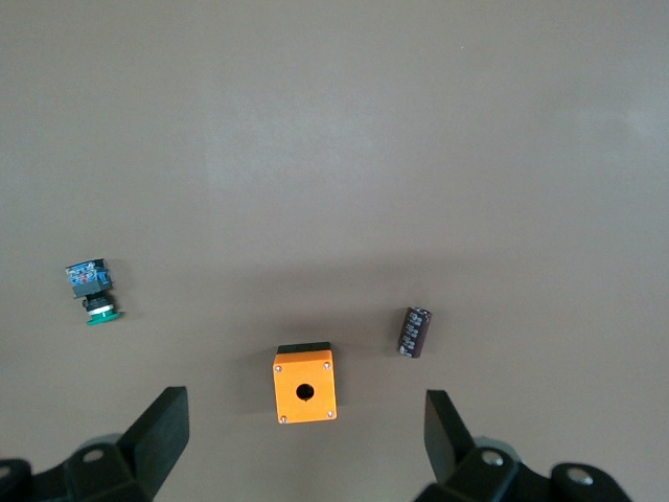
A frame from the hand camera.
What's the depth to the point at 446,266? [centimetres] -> 54.0 centimeters
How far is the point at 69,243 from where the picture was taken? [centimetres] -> 51.0 centimeters
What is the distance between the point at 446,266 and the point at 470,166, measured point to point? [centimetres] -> 13.3 centimeters
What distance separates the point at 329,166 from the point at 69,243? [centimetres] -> 34.5 centimeters
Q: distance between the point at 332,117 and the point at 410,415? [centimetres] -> 41.8 centimeters
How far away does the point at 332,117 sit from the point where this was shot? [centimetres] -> 50.6 centimeters
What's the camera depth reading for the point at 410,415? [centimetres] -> 56.8 centimeters
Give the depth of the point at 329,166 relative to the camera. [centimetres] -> 51.4 centimeters
